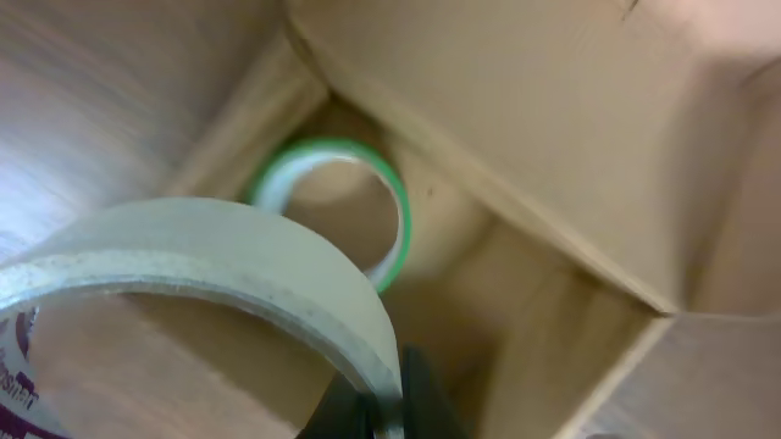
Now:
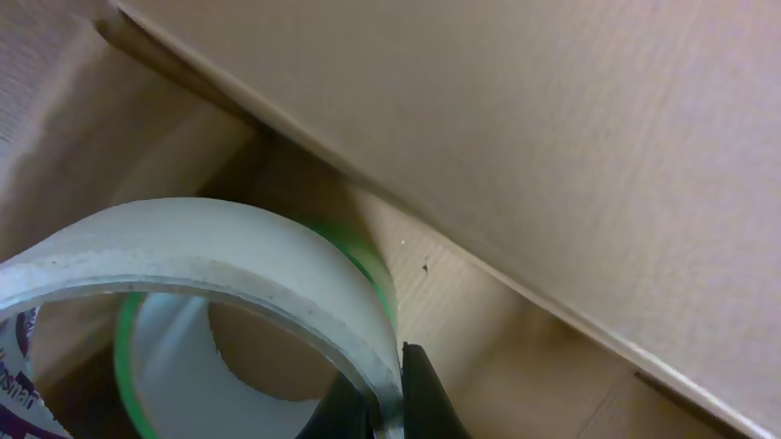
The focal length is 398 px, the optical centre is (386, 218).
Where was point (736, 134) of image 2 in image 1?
[601, 109]
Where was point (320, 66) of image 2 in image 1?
[389, 61]
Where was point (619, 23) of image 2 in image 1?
[547, 44]
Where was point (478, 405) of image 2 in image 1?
[459, 286]
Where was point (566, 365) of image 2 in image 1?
[520, 263]
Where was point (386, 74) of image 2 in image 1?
[421, 67]
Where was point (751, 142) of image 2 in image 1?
[609, 114]
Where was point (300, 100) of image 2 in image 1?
[380, 78]
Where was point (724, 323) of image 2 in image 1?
[573, 198]
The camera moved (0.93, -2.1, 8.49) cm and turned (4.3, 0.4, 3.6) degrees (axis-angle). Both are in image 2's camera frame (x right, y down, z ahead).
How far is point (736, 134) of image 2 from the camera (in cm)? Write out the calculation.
Match in image 1: (601, 109)
Lens distortion: small
Corrected for the turn = (601, 109) rotated by (-4.3, -0.4, -3.6) degrees = (587, 128)
Disparity in x = 587 - 736 = -149 px
Pixels from centre = 587 - 386 = 201 px
Depth = (focal length * move right - pixels from centre * move ahead) / disparity = (398 * 0.93 - 201 * 8.49) / (-149) = (370.14 - 1706.49) / (-149) = -1336.35 / (-149) = 9.0 cm
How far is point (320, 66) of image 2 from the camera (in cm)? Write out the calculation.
Match in image 1: (389, 61)
Lens distortion: small
Corrected for the turn = (389, 61) rotated by (-4.3, -0.4, -3.6) degrees = (377, 95)
Disparity in x = 377 - 320 = 57 px
Pixels from centre = 377 - 386 = -9 px
Depth = (focal length * move right - pixels from centre * move ahead) / disparity = (398 * 0.93 - (-9) * 8.49) / 57 = (370.14 - (-76.41)) / 57 = 446.55 / 57 = 7.8 cm
